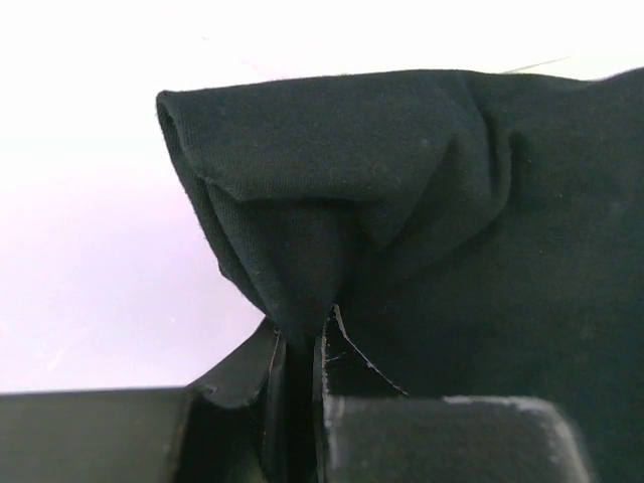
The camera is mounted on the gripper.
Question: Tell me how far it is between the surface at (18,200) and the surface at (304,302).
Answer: 16.2 centimeters

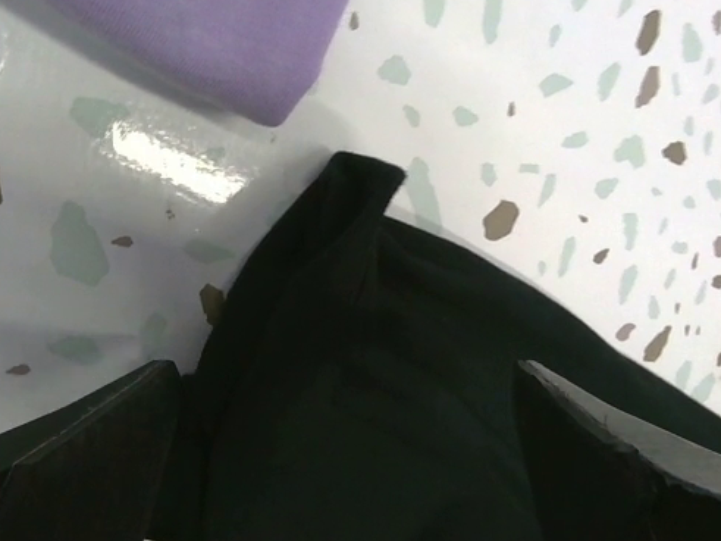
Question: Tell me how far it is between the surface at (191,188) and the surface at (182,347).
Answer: 4.6 centimeters

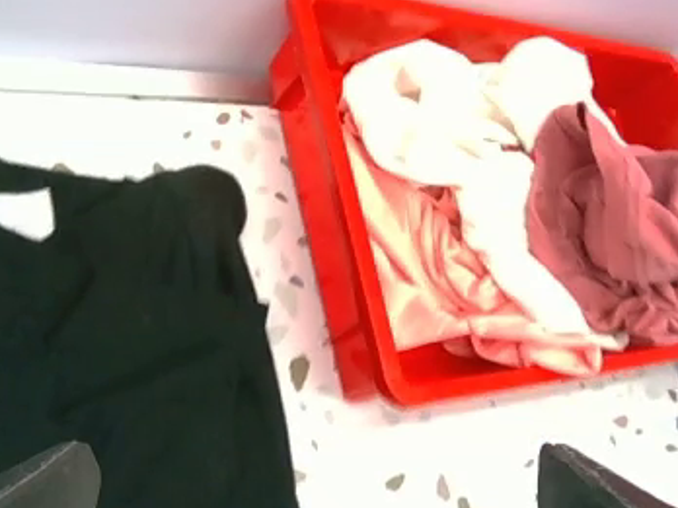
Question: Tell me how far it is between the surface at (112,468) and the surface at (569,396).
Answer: 37.9 centimeters

